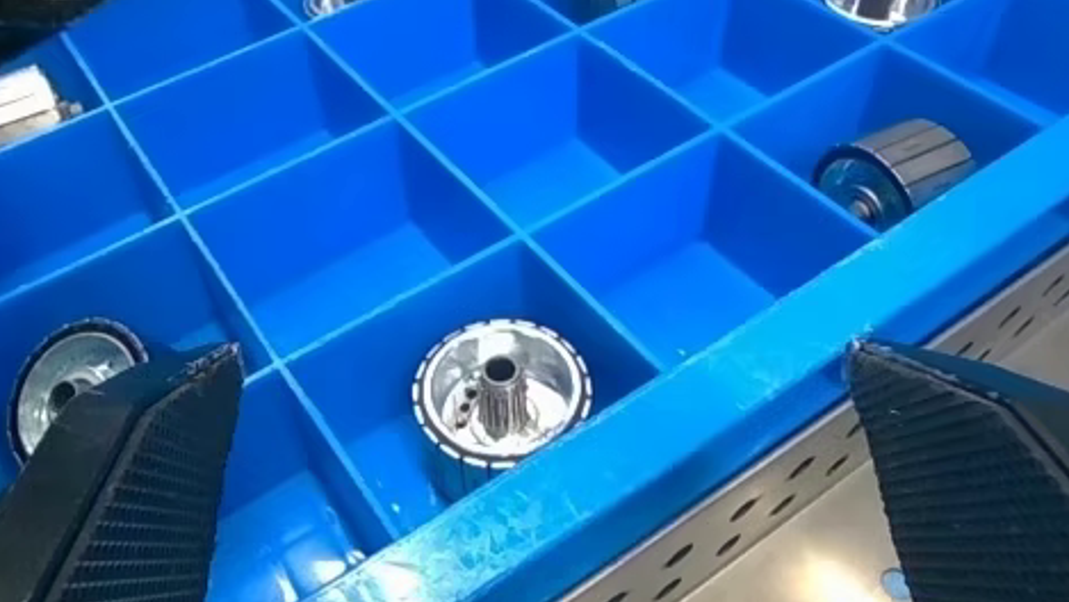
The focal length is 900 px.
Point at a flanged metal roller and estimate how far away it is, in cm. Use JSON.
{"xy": [502, 384], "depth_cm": 17.9}
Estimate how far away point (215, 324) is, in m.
0.227
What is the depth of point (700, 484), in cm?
14.8
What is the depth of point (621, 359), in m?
0.179
